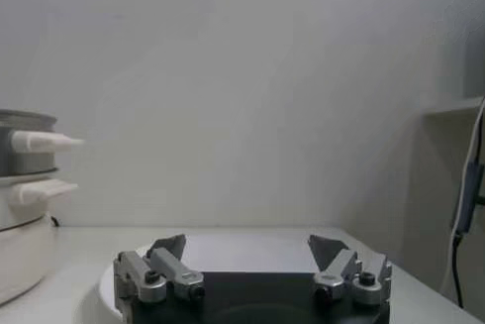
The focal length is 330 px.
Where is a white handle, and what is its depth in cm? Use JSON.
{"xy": [30, 141], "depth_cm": 35.9}
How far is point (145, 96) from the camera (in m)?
0.714
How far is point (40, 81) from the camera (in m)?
0.701
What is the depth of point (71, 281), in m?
0.432
